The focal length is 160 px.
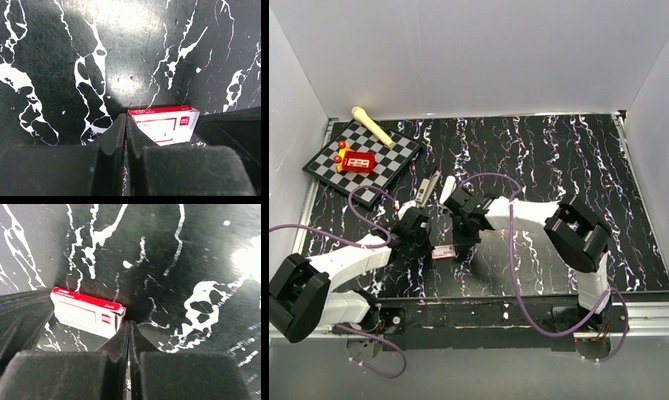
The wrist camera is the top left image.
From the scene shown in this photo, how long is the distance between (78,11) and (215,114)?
0.151 metres

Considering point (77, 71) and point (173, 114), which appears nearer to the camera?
point (77, 71)

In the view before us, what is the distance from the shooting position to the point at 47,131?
0.436ft

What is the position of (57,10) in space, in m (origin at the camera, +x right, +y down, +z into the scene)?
(-0.046, -0.058, 0.103)

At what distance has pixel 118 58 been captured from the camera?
12.8 centimetres

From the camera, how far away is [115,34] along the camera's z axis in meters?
0.120

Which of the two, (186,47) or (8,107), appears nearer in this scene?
(8,107)

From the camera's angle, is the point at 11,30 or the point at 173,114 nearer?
the point at 11,30

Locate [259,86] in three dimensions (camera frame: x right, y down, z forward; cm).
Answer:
(16.4, -1.6, 19.6)

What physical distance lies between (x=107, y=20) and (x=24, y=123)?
0.102 metres

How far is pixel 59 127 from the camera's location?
0.135m

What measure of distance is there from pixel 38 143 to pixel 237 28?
0.211 metres

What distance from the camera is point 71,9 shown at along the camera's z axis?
10.5 centimetres

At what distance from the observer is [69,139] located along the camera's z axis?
142 mm

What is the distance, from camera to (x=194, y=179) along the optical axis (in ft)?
0.108

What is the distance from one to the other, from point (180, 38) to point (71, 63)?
0.093 metres

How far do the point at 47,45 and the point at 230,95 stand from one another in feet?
0.643

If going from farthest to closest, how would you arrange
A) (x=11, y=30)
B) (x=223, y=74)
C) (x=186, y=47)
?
1. (x=223, y=74)
2. (x=186, y=47)
3. (x=11, y=30)

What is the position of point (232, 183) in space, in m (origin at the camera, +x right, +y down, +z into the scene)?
(0.021, 0.017, 0.032)

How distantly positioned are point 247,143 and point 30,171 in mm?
152

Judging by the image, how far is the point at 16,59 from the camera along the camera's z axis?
4.20 inches

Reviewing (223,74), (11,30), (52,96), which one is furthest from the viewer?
(223,74)

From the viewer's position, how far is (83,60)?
12.0 centimetres
